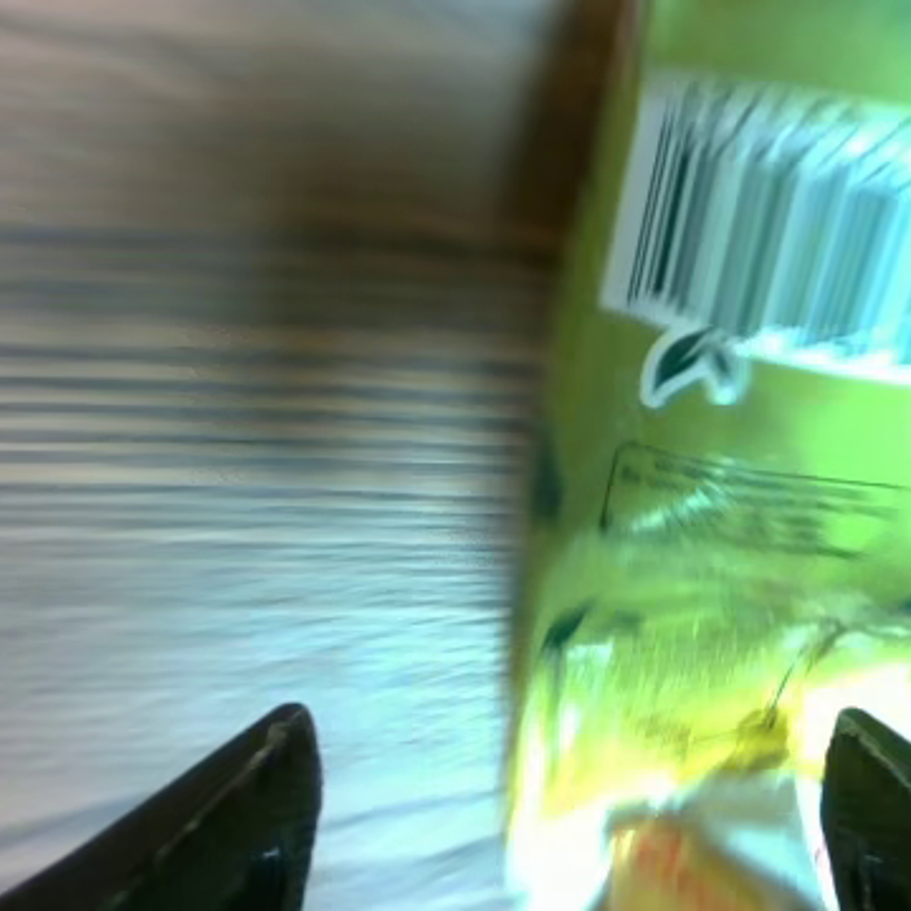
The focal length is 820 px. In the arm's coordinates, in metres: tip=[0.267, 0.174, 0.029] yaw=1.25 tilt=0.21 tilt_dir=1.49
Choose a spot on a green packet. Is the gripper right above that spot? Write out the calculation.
Green packet: pixel (869, 279)
Spot straight below the gripper: (546, 683)
Gap right in the picture ≈ 0.032 m
Gap up in the picture ≈ 0.053 m
Picture right, in the arm's axes = (cos(yaw), sin(yaw)) = (cos(1.25), sin(1.25)) = (0.315, 0.949)
Picture up, in the arm's axes = (-sin(yaw), cos(yaw)) = (-0.949, 0.315)
Move = gap right * picture right + gap up * picture up = 0.032 * (0.315, 0.949) + 0.053 * (-0.949, 0.315) = (-0.040, 0.047) m
Target = tip + move = (0.267, 0.174) + (-0.040, 0.047) = (0.227, 0.221) m
Length of the move = sqrt((-0.040)^2 + 0.047^2) = 0.062 m
Lined up (within 0.02 m)? 0.062 >= 0.02, so no
